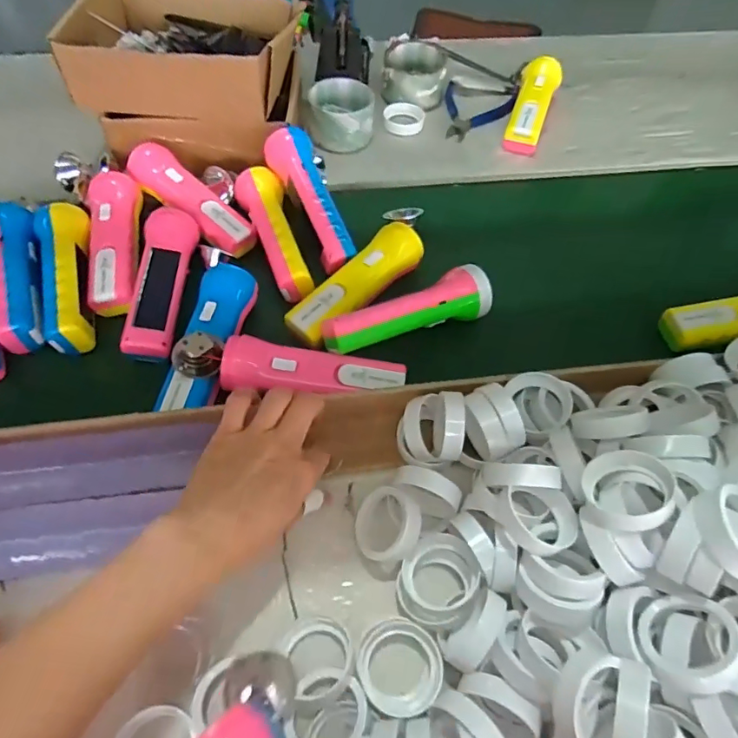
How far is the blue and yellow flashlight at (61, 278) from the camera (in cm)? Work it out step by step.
Edge pixels: (60, 202), (67, 354)
True size ≈ 14.5 cm
Apparent size = √((67 - 60)² + (354 - 202)²) = 152 px
Focal length ≈ 530 px
Depth = focal length × true size / apparent size = 530 × 14.5 / 152 = 50.6 cm
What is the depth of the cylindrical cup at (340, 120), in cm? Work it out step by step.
Edge pixels: (340, 77), (340, 153)
True size ≈ 9.5 cm
Apparent size = 153 - 77 = 76 px
Depth = focal length × true size / apparent size = 530 × 9.5 / 76 = 66.2 cm
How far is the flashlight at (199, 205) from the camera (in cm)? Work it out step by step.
Edge pixels: (133, 149), (247, 251)
True size ≈ 16.3 cm
Apparent size = √((247 - 133)² + (251 - 149)²) = 153 px
Depth = focal length × true size / apparent size = 530 × 16.3 / 153 = 56.5 cm
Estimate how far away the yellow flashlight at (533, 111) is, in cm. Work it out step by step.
Edge pixels: (549, 55), (516, 153)
True size ≈ 13.8 cm
Apparent size = √((549 - 516)² + (153 - 55)²) = 103 px
Depth = focal length × true size / apparent size = 530 × 13.8 / 103 = 71.0 cm
